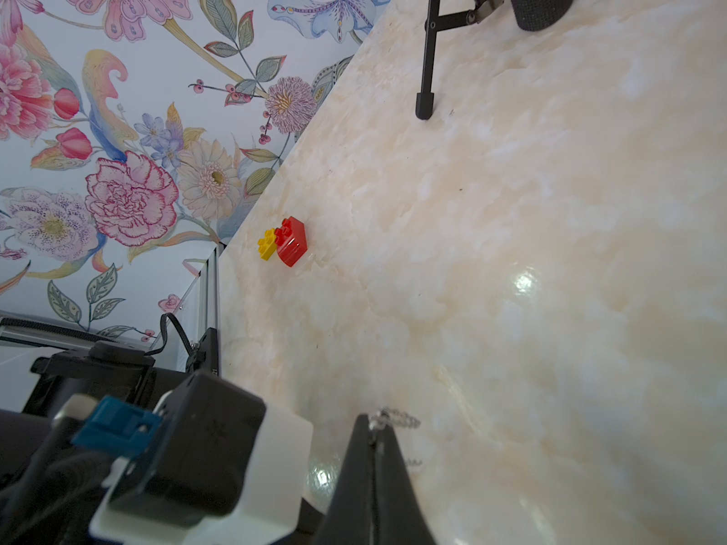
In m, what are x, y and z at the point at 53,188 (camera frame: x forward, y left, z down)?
(0.480, 0.478, -0.122)

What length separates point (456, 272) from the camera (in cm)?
19.8

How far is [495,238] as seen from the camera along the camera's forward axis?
18.7 centimetres

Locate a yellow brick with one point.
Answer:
[266,245]

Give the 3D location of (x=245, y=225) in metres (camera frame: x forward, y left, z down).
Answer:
(0.536, 0.205, -0.078)

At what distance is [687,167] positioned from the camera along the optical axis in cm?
13.1

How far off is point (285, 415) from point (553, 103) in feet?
0.743

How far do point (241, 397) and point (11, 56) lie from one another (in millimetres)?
592

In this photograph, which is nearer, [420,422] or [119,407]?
[119,407]

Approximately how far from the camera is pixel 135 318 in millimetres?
639

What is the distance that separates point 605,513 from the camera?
114mm

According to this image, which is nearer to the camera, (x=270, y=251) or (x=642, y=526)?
(x=642, y=526)

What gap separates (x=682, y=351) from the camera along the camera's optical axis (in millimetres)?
113

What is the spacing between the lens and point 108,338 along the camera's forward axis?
0.638 metres

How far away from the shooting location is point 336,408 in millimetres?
230

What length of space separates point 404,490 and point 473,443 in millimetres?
106

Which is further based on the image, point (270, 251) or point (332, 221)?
point (270, 251)

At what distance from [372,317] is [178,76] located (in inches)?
18.92
